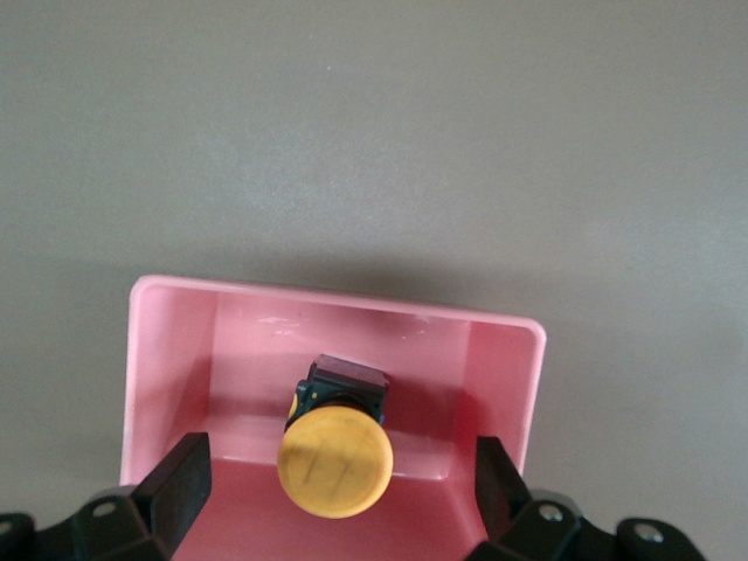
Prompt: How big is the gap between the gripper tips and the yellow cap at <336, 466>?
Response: 14mm.

